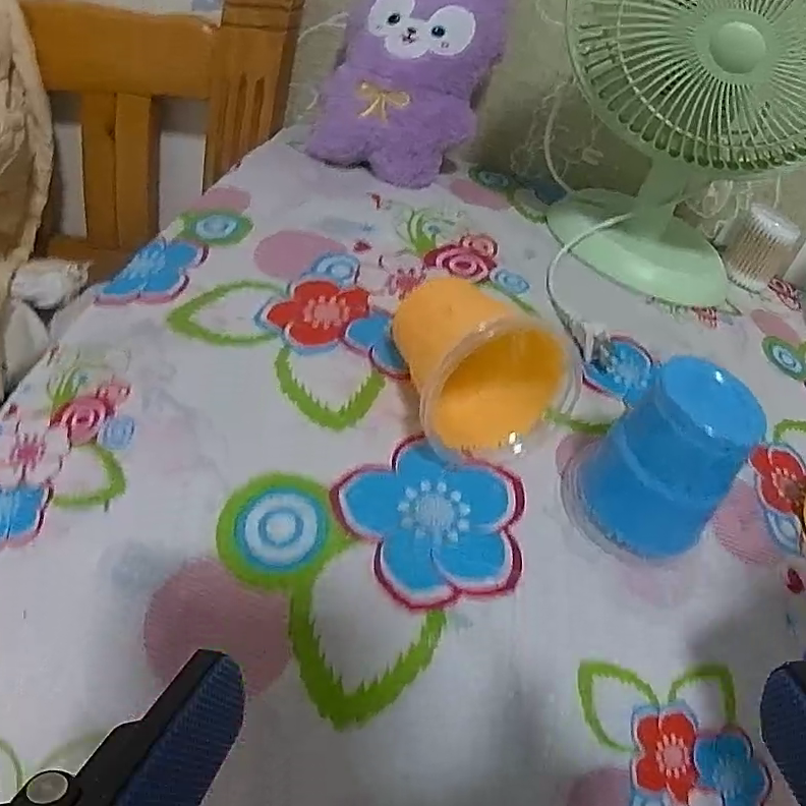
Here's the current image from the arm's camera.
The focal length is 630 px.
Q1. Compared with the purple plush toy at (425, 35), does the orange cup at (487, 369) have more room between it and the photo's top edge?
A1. yes

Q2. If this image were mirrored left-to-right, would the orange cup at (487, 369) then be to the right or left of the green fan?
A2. right

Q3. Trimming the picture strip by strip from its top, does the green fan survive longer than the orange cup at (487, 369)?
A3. no

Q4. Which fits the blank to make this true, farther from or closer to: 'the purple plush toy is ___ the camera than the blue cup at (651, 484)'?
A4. farther from

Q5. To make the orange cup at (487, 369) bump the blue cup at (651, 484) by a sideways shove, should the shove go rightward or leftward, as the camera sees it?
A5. rightward

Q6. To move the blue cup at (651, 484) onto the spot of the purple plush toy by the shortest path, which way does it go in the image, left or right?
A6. left

